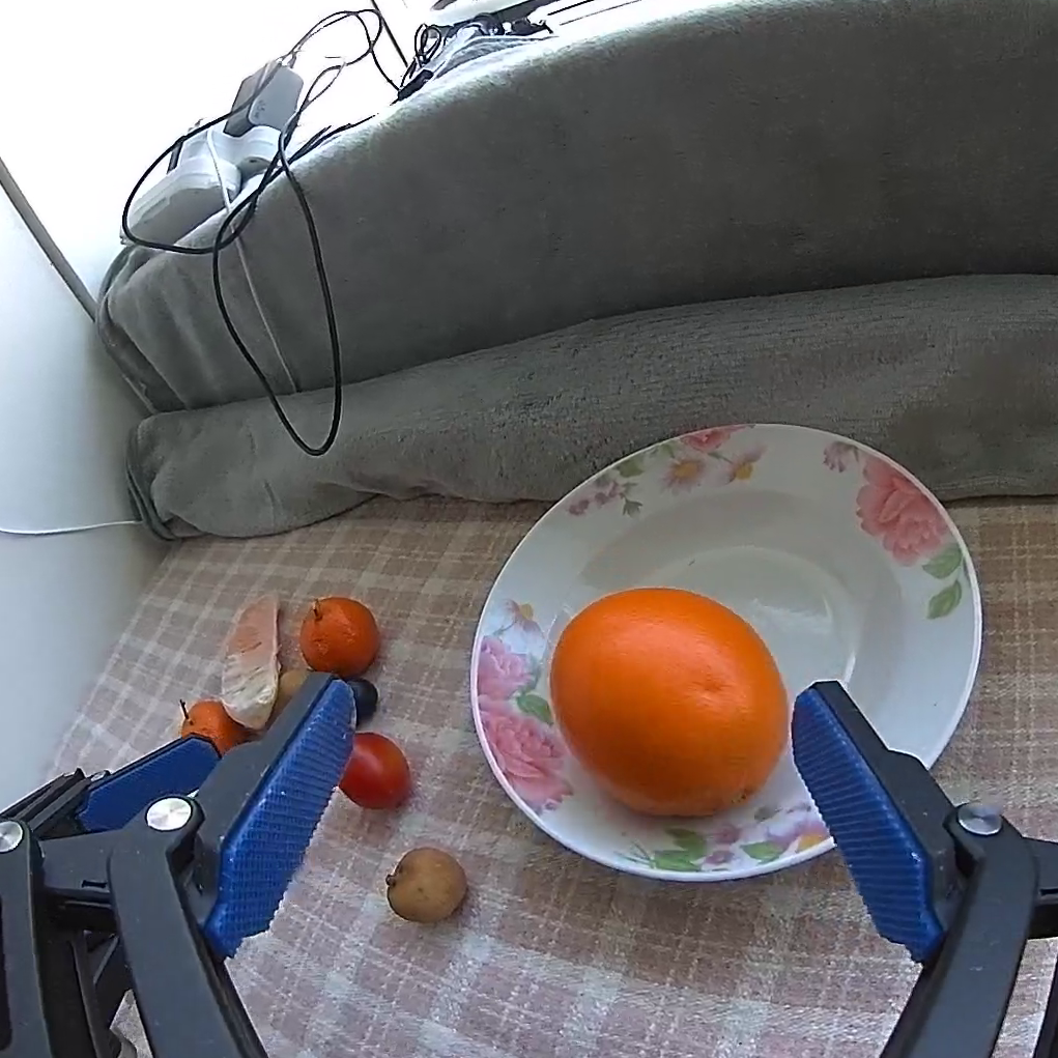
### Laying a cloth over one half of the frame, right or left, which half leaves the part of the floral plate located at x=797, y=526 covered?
Right.

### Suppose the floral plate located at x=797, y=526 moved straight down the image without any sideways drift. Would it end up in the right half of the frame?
Yes.

